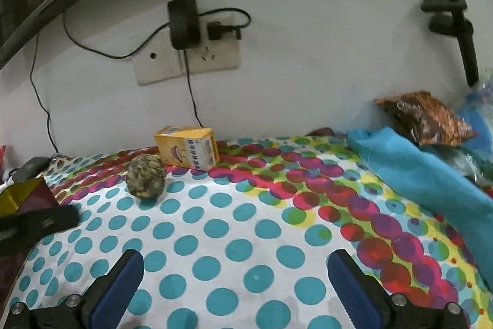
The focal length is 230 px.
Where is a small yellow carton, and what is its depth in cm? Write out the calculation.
Pixel: (187, 150)
Edges: (186, 168), (187, 127)
Apparent span = √((187 - 186)² + (168 - 127)²) = 41 px
Real span ≈ 5.7 cm
Depth = focal length · real span / apparent span = 230 · 5.7 / 41 = 32.0 cm
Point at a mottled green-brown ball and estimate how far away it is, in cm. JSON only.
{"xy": [146, 177], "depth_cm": 24.8}
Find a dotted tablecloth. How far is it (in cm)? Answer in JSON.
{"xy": [236, 250], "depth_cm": 19.5}
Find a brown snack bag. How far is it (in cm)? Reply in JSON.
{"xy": [426, 118], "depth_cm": 20.4}
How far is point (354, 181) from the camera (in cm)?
24.4
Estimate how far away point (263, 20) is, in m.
0.255
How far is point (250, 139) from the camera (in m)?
0.364
